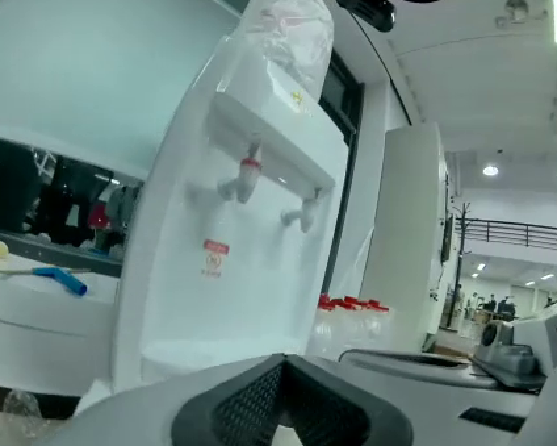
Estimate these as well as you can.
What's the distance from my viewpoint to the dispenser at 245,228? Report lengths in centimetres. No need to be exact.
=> Roughly 28cm
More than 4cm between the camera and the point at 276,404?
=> Yes
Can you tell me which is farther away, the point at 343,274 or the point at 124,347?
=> The point at 343,274
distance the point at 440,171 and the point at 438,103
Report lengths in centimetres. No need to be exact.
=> Roughly 147cm
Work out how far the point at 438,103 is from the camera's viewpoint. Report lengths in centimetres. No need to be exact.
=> Roughly 183cm
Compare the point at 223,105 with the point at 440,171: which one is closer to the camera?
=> The point at 223,105
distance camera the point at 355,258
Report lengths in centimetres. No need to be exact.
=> Roughly 131cm
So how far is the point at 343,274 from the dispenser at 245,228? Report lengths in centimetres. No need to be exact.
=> Roughly 122cm
